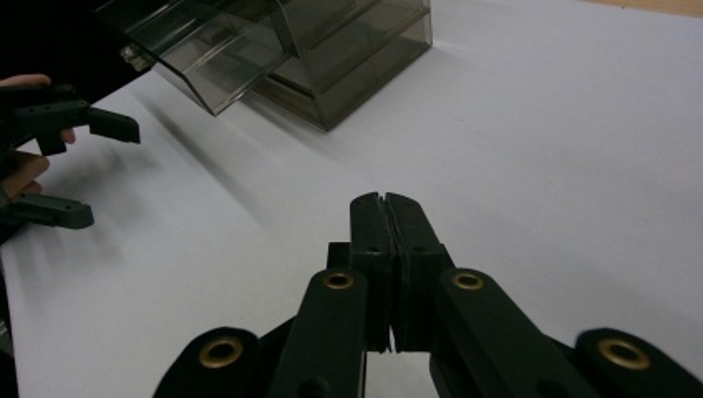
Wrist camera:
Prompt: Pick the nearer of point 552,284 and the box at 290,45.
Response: point 552,284

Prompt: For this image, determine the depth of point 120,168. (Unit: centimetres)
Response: about 33.6 centimetres

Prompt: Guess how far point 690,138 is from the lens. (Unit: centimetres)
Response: about 20.8 centimetres

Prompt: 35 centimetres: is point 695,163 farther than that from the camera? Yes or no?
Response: no

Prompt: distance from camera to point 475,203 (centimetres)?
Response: about 21.7 centimetres

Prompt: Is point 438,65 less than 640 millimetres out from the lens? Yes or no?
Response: yes

